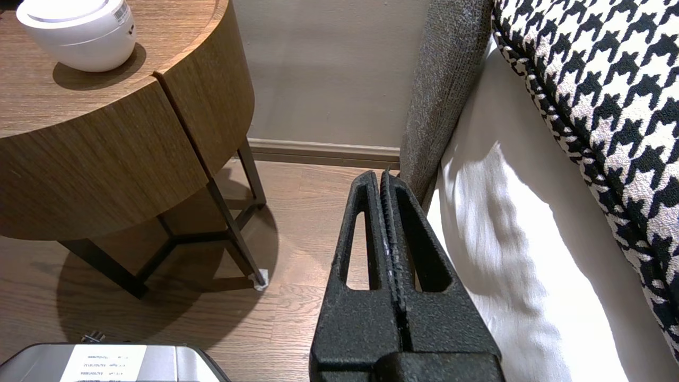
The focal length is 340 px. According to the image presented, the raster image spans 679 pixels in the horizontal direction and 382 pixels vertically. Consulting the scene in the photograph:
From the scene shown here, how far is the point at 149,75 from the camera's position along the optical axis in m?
0.31

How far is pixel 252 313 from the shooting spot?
2.407ft

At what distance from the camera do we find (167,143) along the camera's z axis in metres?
0.35

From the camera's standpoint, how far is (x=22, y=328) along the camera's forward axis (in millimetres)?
716

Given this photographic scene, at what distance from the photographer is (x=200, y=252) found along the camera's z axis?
2.727 ft

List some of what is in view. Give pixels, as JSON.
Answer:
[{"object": "bed", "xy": [508, 254]}]

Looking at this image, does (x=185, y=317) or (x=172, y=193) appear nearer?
(x=172, y=193)

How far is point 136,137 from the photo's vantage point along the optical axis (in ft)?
1.05

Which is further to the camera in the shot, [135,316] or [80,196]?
[135,316]

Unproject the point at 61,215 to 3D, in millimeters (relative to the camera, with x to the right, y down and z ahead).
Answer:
(-268, 21, 326)

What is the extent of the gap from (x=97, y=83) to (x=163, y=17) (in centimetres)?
12.0

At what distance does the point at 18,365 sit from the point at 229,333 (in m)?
0.33

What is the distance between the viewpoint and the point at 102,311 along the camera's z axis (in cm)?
74.0

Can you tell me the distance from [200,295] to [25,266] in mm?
430

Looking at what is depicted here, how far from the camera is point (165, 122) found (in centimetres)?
33.7

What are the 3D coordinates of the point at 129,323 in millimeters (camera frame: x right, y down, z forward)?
(-451, 277, 728)

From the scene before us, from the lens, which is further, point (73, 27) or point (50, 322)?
point (50, 322)

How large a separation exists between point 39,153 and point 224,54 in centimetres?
19.4
